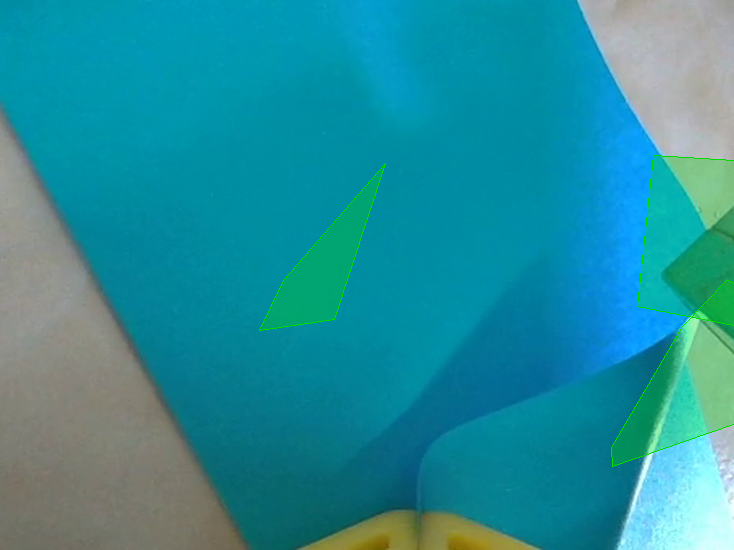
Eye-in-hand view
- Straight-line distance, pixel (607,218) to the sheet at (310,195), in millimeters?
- 65 mm
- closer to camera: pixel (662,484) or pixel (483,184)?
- Pixel (483,184)
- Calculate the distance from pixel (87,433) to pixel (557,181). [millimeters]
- 86 mm
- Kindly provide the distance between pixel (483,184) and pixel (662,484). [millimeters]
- 78 mm
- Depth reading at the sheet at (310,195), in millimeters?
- 89 mm
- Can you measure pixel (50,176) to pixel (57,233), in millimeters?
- 6 mm
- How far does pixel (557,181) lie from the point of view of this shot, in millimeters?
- 115 mm
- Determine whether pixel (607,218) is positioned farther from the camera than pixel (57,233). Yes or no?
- Yes
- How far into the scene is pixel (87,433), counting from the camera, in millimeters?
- 72 mm
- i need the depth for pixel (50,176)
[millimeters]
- 72 mm
